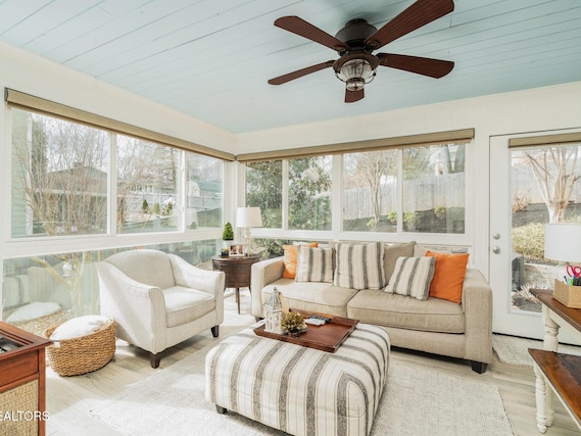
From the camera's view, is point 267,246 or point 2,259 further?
point 267,246

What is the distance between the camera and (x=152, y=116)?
3.37 m

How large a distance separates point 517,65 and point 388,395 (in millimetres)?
2745

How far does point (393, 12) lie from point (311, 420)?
2311mm

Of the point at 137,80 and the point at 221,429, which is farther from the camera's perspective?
the point at 137,80

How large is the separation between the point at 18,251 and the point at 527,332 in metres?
4.66

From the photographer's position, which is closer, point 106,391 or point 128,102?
point 106,391

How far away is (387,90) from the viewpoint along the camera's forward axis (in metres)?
3.00

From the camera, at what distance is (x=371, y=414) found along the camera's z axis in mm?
1603

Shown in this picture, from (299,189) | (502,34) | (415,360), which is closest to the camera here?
(502,34)

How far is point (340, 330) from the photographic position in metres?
2.11

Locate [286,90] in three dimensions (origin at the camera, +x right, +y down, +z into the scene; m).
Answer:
(-0.04, -1.25, 2.97)

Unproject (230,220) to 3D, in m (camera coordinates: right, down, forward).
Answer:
(-0.96, 0.03, 4.78)

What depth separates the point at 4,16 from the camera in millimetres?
1846

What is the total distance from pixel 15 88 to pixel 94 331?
1.96 m

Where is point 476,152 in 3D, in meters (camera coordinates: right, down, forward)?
(1.98, -0.70, 3.29)

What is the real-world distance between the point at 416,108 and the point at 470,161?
0.84 metres

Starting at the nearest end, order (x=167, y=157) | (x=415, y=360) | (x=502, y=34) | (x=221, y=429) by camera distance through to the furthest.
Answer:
(x=221, y=429)
(x=502, y=34)
(x=415, y=360)
(x=167, y=157)

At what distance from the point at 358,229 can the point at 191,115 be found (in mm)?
2545

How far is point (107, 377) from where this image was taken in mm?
2229

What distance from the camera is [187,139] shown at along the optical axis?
3.86 metres

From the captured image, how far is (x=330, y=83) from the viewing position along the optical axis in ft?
9.22

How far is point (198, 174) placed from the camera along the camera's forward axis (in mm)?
4186
